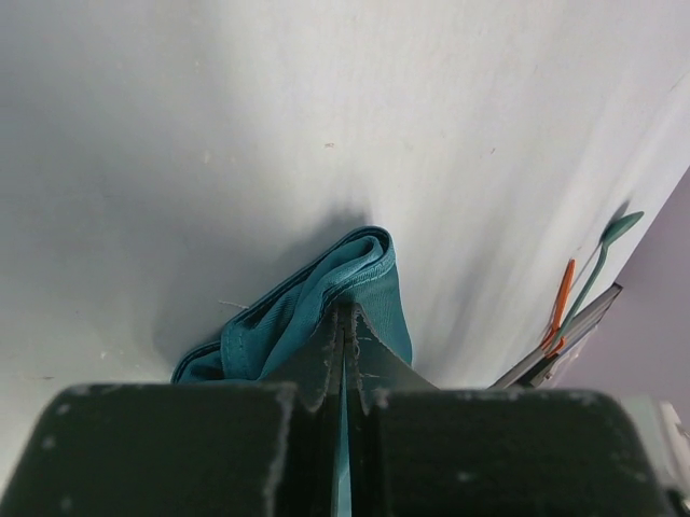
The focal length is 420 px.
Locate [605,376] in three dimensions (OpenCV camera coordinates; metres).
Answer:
(0.469, 0.219, 0.747)

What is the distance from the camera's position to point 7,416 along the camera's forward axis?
0.322 feet

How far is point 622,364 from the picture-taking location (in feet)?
2.345

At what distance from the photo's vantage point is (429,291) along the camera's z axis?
21.4 cm

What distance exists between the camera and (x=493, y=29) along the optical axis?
5.36 inches

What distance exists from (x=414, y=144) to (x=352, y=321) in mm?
64

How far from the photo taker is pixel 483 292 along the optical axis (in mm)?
266

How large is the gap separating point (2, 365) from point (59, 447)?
3.24 inches

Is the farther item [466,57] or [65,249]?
[466,57]

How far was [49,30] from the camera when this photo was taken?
0.067 meters

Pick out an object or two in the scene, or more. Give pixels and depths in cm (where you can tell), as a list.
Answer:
- orange-red utensil (561, 302): 41.2 cm
- grey bar (589, 316)
- thin teal-green utensil (612, 235): 39.2 cm
- cloth (291, 318): 13.6 cm

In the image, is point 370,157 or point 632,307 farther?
point 632,307

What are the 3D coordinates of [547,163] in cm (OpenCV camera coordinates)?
(10.7, -5.0, 22.2)

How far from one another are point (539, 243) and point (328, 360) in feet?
0.789

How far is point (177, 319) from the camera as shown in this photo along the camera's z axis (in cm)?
11.6

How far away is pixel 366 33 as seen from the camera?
0.106m

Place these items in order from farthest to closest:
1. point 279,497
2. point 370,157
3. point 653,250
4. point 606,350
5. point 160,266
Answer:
1. point 606,350
2. point 653,250
3. point 370,157
4. point 160,266
5. point 279,497

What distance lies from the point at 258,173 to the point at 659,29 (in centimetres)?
24.3
